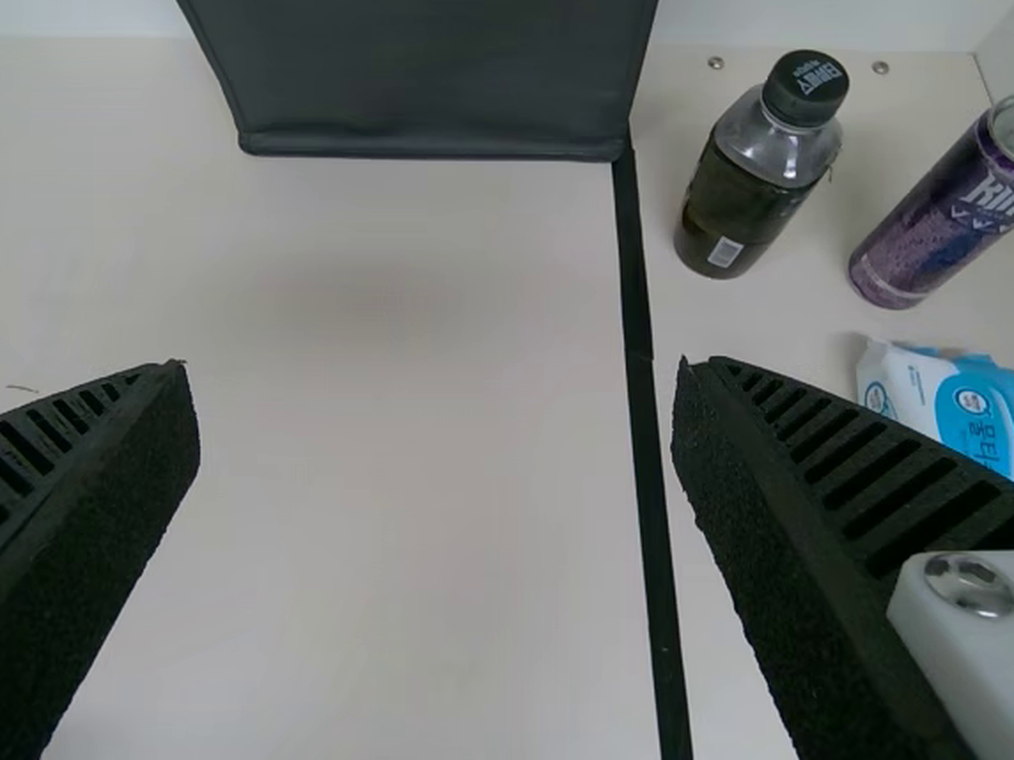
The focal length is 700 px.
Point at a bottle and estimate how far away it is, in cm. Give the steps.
Location: (777, 140)
Endpoints: (715, 127), (805, 196)
Size in the image = √((805 - 715)² + (196 - 127)²) = 113 px
Real size ≈ 6.7 cm
Depth = focal length × real size / size in the image = 700 × 6.7 / 113 = 41.5 cm
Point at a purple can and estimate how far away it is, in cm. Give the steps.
Location: (990, 183)
Endpoints: (930, 173), (997, 239)
Size in the image = √((997 - 930)² + (239 - 173)²) = 94 px
Real size ≈ 5.4 cm
Depth = focal length × real size / size in the image = 700 × 5.4 / 94 = 40.2 cm
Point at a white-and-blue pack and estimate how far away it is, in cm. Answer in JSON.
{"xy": [958, 401], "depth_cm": 42.2}
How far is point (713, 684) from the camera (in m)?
0.393
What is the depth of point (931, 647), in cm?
5.9
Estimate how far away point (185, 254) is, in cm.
50.7
